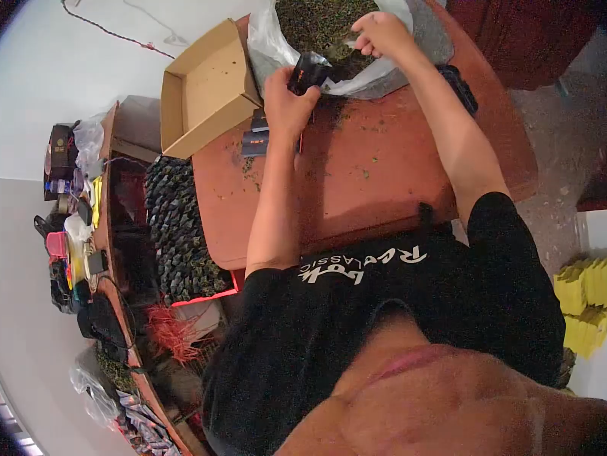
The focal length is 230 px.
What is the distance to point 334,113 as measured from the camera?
0.403 metres

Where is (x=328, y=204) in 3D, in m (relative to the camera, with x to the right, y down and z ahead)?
(0.045, -0.042, 0.423)

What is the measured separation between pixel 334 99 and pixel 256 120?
167mm

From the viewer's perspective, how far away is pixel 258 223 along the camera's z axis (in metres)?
0.358

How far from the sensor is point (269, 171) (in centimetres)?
34.3

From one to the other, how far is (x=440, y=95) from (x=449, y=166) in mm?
105

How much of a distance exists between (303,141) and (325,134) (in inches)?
1.74

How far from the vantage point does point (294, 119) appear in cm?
32.3

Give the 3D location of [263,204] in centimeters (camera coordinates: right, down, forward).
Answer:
(-6.0, -3.6, 35.0)

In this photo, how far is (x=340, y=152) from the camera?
0.407 m

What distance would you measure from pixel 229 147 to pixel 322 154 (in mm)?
223

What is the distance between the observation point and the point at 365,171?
396mm

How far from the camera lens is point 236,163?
1.604 ft

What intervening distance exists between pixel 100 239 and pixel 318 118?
83.5cm

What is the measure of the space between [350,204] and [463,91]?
1.049ft

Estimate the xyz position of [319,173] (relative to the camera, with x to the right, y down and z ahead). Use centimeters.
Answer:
(3.0, -10.0, 42.3)

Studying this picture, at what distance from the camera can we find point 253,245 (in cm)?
36.3

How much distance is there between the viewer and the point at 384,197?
38.7 centimetres
